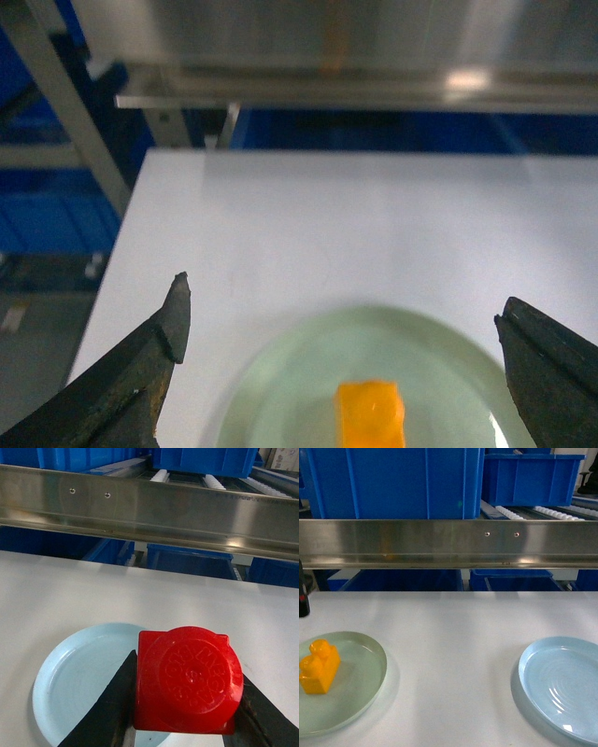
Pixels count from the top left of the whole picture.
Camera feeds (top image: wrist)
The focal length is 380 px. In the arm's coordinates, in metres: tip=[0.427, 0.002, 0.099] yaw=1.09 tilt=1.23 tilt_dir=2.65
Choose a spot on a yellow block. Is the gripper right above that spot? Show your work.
Yellow block: pixel (371, 415)
Going straight down, the gripper lands at: (323, 436)
Gap right in the image ≈ 0.022 m
Gap up in the image ≈ -0.001 m
Image right, in the arm's axes = (cos(yaw), sin(yaw)) = (cos(1.09), sin(1.09)) = (0.462, 0.887)
Image up, in the arm's axes = (-sin(yaw), cos(yaw)) = (-0.887, 0.462)
Move = gap right × image right + gap up × image up = 0.022 × (0.462, 0.887) + (-0.001) × (-0.887, 0.462) = (0.011, 0.019) m
Goal = tip + move = (0.427, 0.002) + (0.011, 0.019) = (0.438, 0.021) m
Distance to move = √(0.011² + 0.019²) = 0.022 m
Lined up (within 0.02 m)? 0.022 ≥ 0.02, so no
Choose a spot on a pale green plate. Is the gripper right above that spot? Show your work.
Pale green plate: pixel (290, 393)
Going straight down, the gripper lands at: (323, 436)
Gap right in the image ≈ -0.018 m
Gap up in the image ≈ 0.023 m
Image right, in the arm's axes = (cos(yaw), sin(yaw)) = (cos(1.09), sin(1.09)) = (0.462, 0.887)
Image up, in the arm's axes = (-sin(yaw), cos(yaw)) = (-0.887, 0.462)
Move = gap right × image right + gap up × image up = -0.018 × (0.462, 0.887) + 0.023 × (-0.887, 0.462) = (-0.029, -0.005) m
Goal = tip + move = (0.427, 0.002) + (-0.029, -0.005) = (0.398, -0.003) m
Distance to move = √((-0.029)² + (-0.005)²) = 0.029 m
Lined up (within 0.02 m)? 0.029 ≥ 0.02, so no
